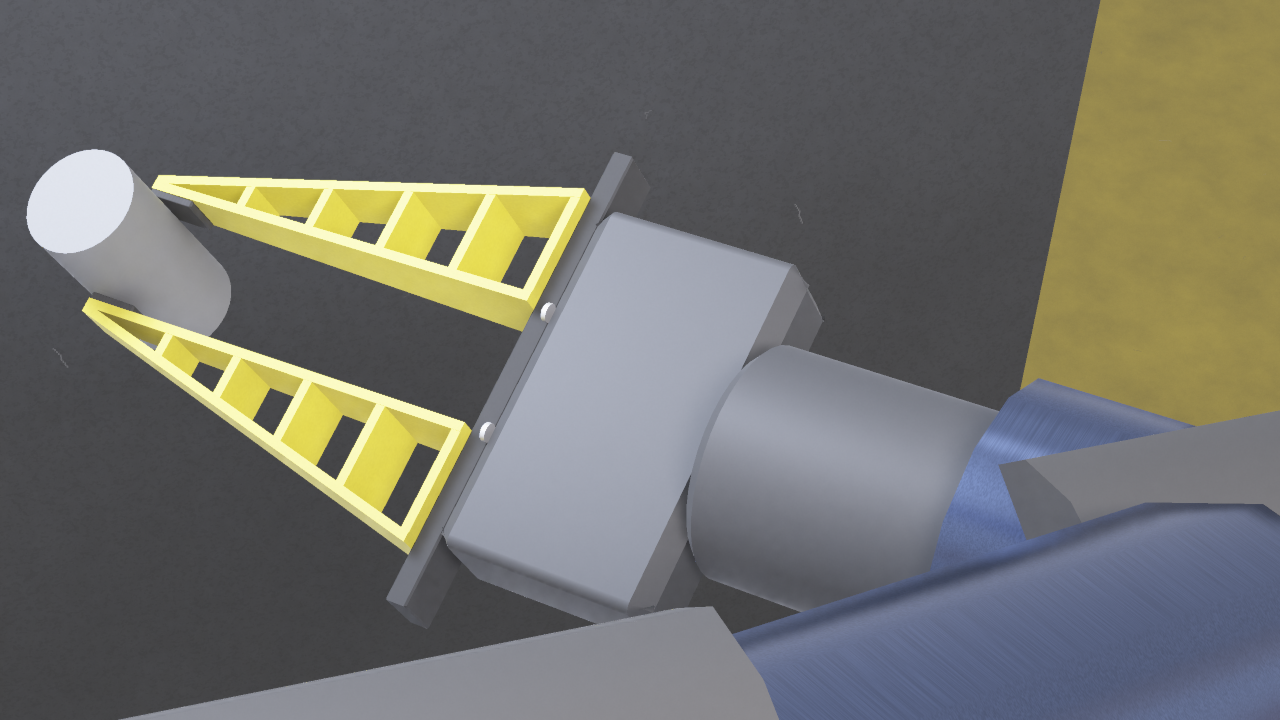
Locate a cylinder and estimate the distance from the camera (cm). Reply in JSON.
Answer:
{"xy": [126, 242], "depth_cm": 67.9}

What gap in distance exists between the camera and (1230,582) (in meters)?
0.489

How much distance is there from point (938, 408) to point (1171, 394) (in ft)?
5.648

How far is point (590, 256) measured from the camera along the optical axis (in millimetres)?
646

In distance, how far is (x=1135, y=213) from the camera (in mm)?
2428

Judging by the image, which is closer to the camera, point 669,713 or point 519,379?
point 669,713

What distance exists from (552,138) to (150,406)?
21.4 cm

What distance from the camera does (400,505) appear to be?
49.01 inches

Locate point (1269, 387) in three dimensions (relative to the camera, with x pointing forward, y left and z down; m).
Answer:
(2.277, -0.547, 0.024)

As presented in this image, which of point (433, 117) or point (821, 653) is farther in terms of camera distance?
point (433, 117)

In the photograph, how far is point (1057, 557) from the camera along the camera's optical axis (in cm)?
47.9

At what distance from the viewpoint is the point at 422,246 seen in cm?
68.6

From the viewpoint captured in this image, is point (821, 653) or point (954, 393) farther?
point (954, 393)

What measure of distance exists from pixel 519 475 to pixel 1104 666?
21.0 cm

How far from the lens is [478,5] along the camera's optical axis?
1.047m

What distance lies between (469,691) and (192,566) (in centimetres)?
90.4

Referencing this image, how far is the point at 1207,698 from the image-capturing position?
46.2cm

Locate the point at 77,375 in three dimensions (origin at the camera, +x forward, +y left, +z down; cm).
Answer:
(112.0, 24.0, 0.7)
